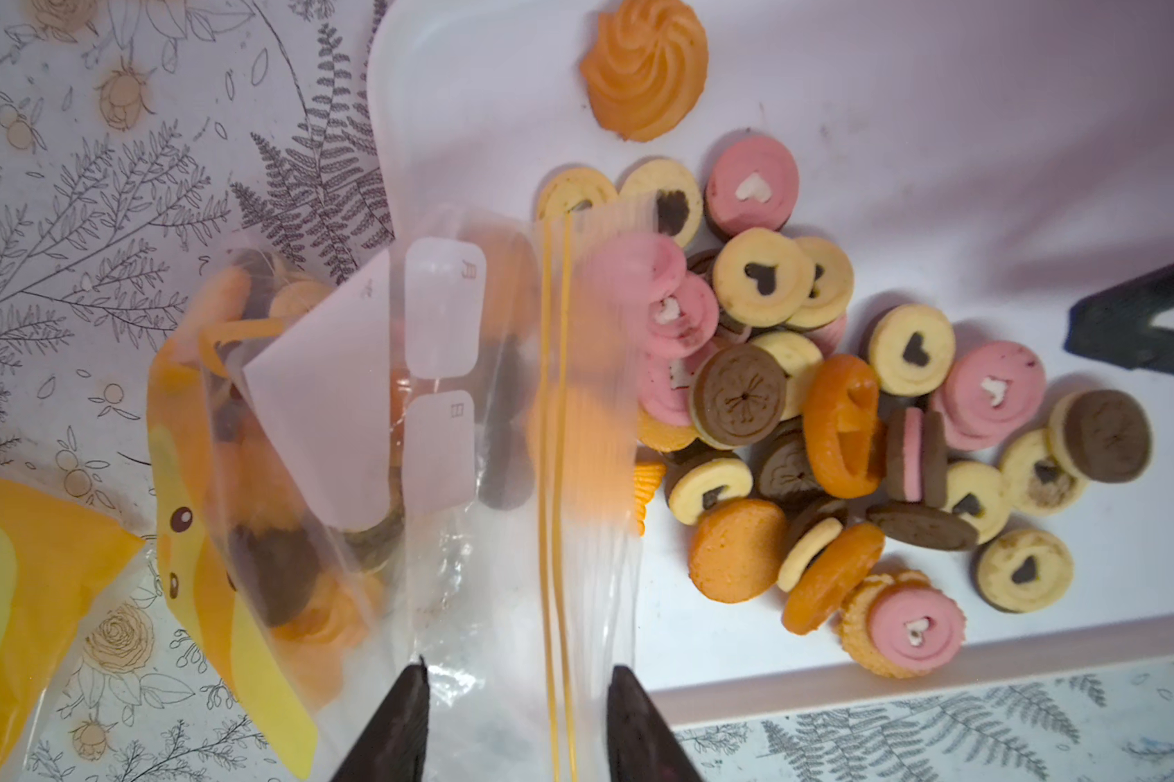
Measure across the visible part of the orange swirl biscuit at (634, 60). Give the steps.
Actual size ≈ 4.0 cm
Edges: (593, 45), (703, 87)
Size in the image = √((703 - 593)² + (87 - 45)²) = 118 px
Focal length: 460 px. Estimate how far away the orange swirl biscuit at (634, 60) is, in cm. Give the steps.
Depth = focal length × actual size / size in the image = 460 × 4.0 / 118 = 15.6 cm
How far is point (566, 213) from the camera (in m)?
0.166
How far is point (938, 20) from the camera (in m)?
0.155
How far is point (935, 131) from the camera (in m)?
0.160
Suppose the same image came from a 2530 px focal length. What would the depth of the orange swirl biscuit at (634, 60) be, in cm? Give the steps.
Depth = focal length × actual size / size in the image = 2530 × 4.0 / 118 = 85.8 cm
